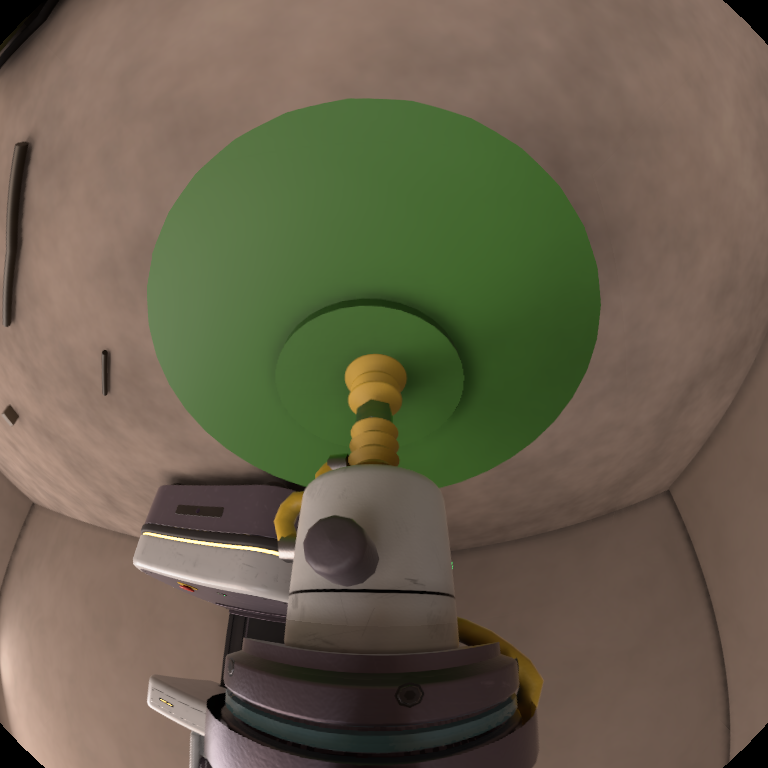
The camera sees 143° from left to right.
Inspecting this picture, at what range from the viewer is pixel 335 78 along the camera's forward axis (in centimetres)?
18.1

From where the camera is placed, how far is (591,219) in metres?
0.263

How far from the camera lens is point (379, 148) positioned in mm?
75

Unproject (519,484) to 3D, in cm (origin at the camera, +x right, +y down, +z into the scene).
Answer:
(30.6, 22.7, 62.6)

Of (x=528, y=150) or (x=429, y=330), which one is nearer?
(x=429, y=330)

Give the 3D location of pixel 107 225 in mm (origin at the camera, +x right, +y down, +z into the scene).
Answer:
(-355, -203, 244)

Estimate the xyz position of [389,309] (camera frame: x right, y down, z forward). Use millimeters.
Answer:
(2, -26, 104)

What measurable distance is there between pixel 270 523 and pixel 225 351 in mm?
471

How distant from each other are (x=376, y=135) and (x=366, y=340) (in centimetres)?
7.2

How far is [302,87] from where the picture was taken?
0.185 m

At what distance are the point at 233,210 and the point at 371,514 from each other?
0.102 m

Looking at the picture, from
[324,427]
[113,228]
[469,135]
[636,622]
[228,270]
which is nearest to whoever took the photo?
[469,135]

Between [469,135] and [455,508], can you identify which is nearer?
[469,135]

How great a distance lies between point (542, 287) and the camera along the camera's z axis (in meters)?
0.104

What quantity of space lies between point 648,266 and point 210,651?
5.166ft

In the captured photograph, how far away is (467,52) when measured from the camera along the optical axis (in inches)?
6.23

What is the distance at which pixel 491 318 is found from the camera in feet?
0.369

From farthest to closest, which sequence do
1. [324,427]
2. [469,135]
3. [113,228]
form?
[113,228] → [324,427] → [469,135]

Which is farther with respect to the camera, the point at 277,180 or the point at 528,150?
the point at 528,150

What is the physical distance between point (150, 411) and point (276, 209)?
56.7cm

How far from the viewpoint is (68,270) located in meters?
0.269

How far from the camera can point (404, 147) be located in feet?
0.245

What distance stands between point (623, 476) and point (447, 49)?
97.6 centimetres
